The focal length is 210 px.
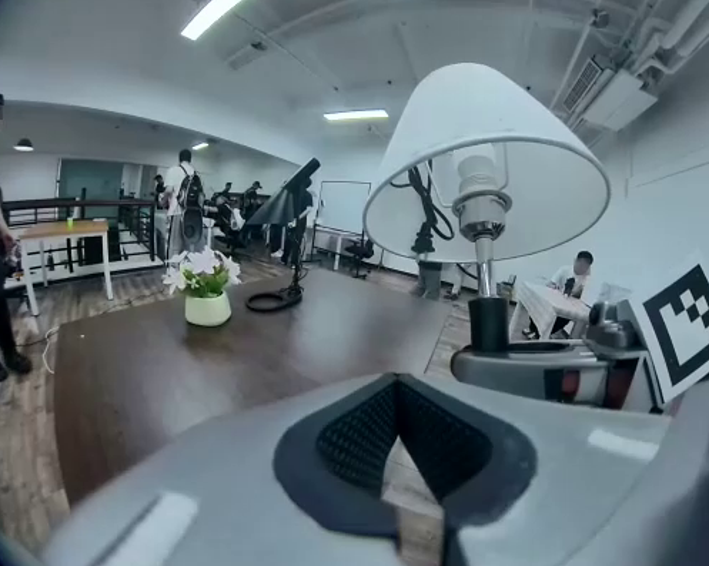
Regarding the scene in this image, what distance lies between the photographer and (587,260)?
146.2 centimetres

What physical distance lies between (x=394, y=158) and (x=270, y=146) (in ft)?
15.640

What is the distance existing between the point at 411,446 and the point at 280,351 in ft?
1.503

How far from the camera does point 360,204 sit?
11.128ft

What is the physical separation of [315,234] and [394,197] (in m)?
4.309

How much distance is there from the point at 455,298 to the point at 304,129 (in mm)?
4708

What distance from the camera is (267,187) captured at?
4.469 metres

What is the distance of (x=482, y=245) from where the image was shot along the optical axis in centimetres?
16.4

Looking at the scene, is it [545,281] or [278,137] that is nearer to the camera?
[545,281]

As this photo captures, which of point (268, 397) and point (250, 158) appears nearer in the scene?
point (268, 397)

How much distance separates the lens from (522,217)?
19.3 cm

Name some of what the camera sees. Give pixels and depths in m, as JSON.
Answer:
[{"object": "flower pot", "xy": [207, 291], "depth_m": 0.531}, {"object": "black desk lamp", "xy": [288, 207], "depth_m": 0.671}]

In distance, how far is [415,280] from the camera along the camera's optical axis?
420.9cm

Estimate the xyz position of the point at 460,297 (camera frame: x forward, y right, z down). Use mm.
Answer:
(3456, 1825, 271)

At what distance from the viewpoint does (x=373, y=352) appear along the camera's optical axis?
1.758ft

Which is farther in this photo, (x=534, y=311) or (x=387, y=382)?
(x=534, y=311)

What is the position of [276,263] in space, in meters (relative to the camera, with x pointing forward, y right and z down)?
(4.076, -1.501, -0.367)

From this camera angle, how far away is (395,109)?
3150 mm
